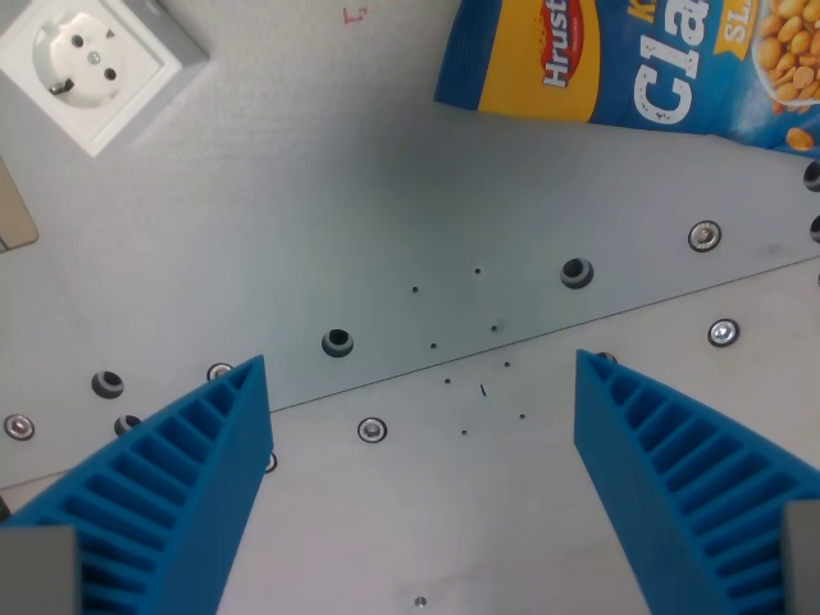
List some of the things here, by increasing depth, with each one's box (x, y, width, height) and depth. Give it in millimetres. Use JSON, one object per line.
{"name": "white power socket", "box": [0, 0, 206, 156], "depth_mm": 351}
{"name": "blue snack bag", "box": [436, 0, 384, 158], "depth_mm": 359}
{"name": "brown cardboard piece", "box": [0, 159, 38, 93], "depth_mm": 412}

